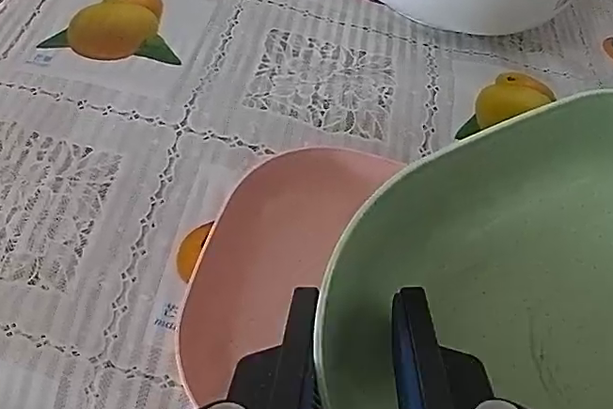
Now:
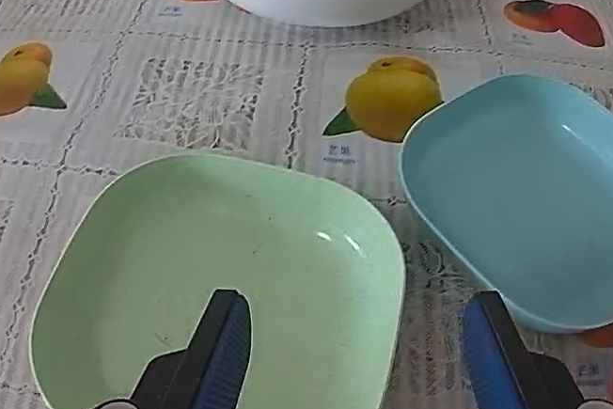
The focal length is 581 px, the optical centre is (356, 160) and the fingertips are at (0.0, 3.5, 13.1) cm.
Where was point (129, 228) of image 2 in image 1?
[278, 214]
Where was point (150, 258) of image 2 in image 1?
[293, 242]
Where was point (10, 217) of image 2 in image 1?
[117, 174]
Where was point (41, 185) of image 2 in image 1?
[155, 144]
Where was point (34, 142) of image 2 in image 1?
[145, 95]
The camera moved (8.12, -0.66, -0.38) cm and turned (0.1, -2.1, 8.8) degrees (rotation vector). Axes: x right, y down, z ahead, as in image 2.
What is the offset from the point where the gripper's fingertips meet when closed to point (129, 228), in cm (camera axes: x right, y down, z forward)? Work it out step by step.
Match in image 1: (278, 214)
Lens distortion: significant, but it mostly cancels in the depth
Without the rotation = (278, 214) rotated by (-0.1, 2.1, -8.8) degrees = (309, 224)
Disparity in x = 309 - 129 = 180 px
Pixels from centre = 309 - 356 = -47 px
Depth = (focal length × move right - pixels from centre × move ahead) / disparity = (581 × 8.12 - (-47) × (-0.38)) / 180 = (4717.72 - 17.86) / 180 = 4699.86 / 180 = 26.1 cm
Right of the camera ≈ -10.9 cm
Down from the camera ≈ 3.3 cm
From the fingertips = (right, down, depth) - fingertips = (-10.9, 3.3, 26.1) - (0.0, 3.5, 13.1) = (-10.9, -0.2, 13.0) cm
Between the fingers? no
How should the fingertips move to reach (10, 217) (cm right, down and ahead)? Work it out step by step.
Match in image 1: (117, 174)
Lens distortion: too large to triangulate
Depth by eye ≈ 26.4 cm
Right of the camera ≈ -18.1 cm
Down from the camera ≈ 3.0 cm
From the fingertips = (right, down, depth) - fingertips = (-18.1, 3.0, 26.4) - (0.0, 3.5, 13.1) = (-18.1, -0.5, 13.3) cm
Between the fingers? no
